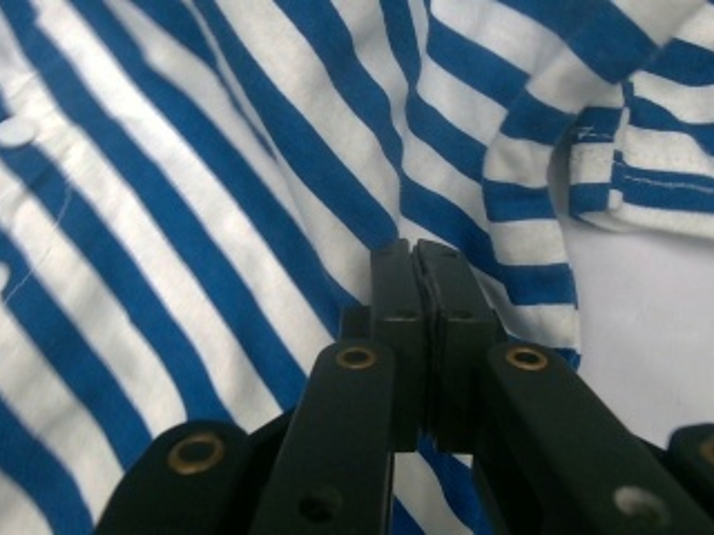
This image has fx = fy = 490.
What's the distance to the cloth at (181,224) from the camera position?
About 10.0 centimetres from the camera.
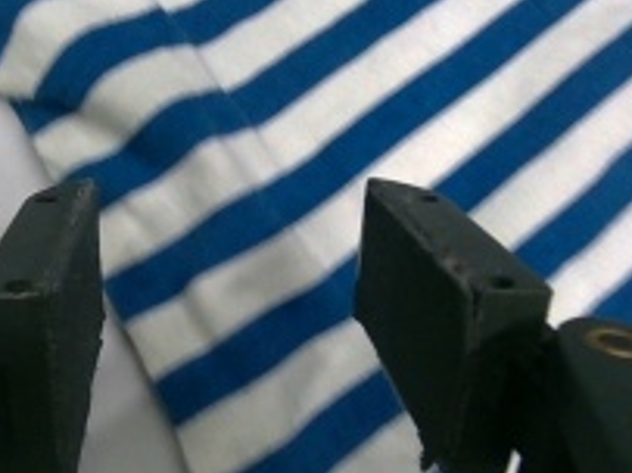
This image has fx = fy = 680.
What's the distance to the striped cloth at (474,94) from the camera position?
About 14.5 centimetres from the camera.
